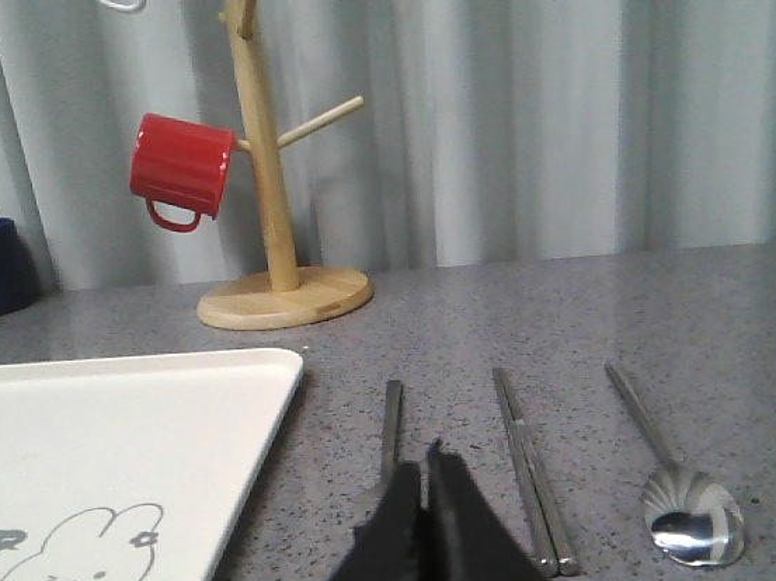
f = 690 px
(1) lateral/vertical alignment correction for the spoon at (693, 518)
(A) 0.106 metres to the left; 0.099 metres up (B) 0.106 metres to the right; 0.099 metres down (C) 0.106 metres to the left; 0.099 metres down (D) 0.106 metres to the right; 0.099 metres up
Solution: B
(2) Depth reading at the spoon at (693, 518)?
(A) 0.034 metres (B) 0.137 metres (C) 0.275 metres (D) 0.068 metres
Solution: C
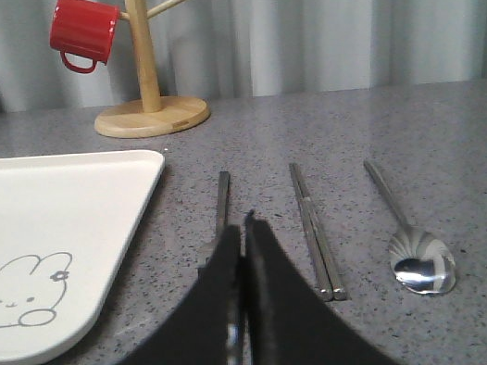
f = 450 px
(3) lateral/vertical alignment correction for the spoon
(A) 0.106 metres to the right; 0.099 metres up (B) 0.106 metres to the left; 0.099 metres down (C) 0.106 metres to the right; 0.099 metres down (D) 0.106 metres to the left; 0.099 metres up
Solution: C
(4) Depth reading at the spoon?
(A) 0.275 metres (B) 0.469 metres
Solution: A
